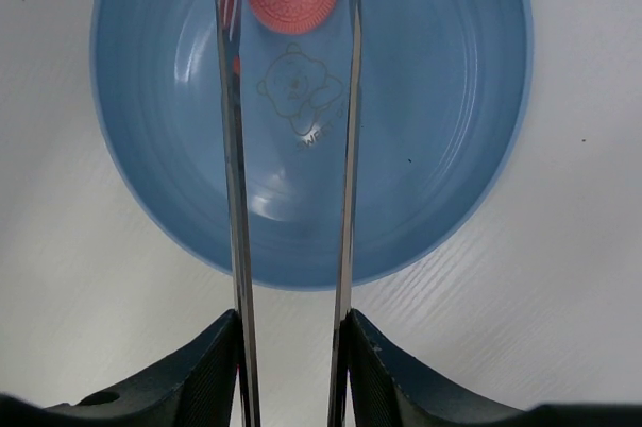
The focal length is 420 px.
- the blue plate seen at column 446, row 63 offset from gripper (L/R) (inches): right: 3
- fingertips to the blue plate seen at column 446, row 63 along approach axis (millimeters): 120
